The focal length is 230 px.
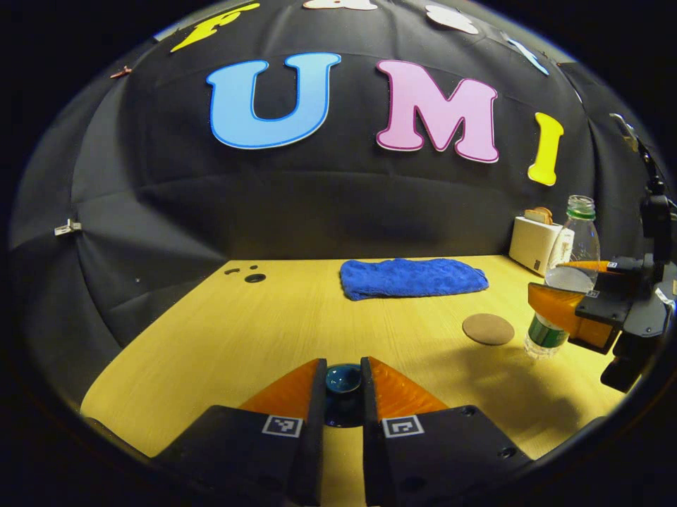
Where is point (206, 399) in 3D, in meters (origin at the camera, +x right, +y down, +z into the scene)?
(-0.156, 0.194, 0.177)

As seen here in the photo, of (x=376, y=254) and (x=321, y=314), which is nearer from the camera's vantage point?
(x=321, y=314)

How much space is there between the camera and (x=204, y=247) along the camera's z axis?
0.595 meters

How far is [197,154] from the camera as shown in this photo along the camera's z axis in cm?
45.8

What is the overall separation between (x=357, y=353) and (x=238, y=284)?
0.358 metres

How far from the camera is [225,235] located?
0.579 metres

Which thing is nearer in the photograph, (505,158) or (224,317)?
(224,317)

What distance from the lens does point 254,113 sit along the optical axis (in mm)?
420

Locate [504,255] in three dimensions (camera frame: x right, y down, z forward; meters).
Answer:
(0.584, 0.003, 0.641)

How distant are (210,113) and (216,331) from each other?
0.582 meters

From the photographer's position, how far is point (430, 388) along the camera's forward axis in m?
0.205

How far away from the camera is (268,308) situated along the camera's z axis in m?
0.403

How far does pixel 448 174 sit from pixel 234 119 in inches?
22.34

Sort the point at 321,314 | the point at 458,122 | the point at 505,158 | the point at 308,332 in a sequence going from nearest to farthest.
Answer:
1. the point at 308,332
2. the point at 321,314
3. the point at 458,122
4. the point at 505,158

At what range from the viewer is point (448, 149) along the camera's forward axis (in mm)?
476

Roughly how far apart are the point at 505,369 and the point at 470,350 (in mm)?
69

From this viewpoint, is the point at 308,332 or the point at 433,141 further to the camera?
the point at 433,141

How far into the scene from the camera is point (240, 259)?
2.077ft

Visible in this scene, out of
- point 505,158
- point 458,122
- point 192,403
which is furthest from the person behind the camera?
point 505,158

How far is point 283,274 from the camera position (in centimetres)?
55.7

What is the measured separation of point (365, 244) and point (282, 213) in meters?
0.240

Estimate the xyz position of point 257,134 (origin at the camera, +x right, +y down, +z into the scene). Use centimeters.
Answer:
(-19.4, -32.5, 44.5)

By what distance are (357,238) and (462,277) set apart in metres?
0.291
